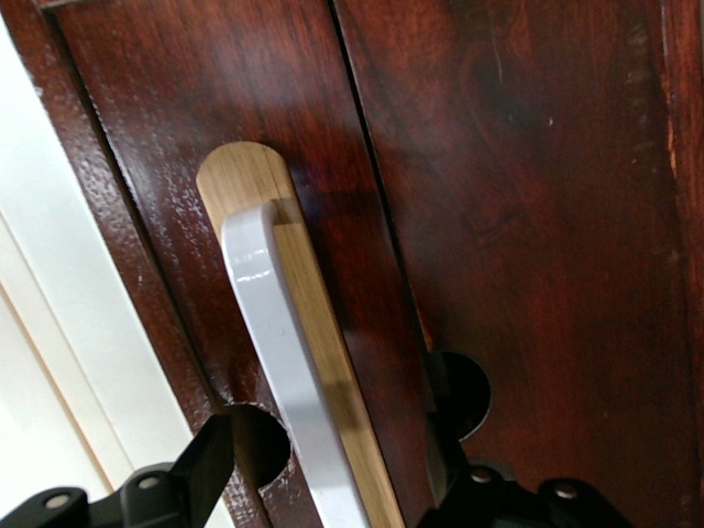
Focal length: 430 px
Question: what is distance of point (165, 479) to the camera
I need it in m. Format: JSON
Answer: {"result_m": 0.109}

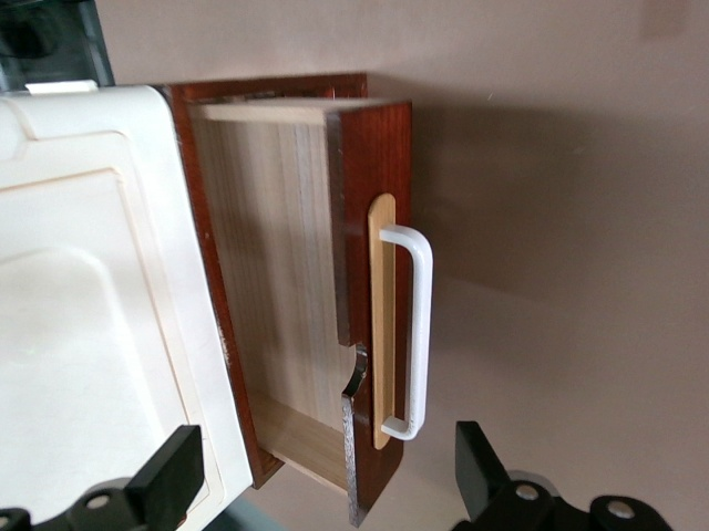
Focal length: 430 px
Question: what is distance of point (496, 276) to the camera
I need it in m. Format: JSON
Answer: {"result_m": 0.399}

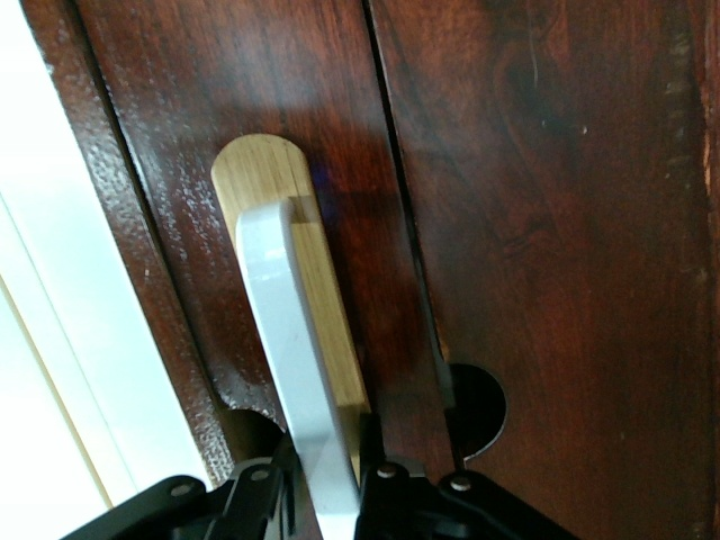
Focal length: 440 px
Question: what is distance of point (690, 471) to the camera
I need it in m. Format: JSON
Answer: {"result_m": 0.175}

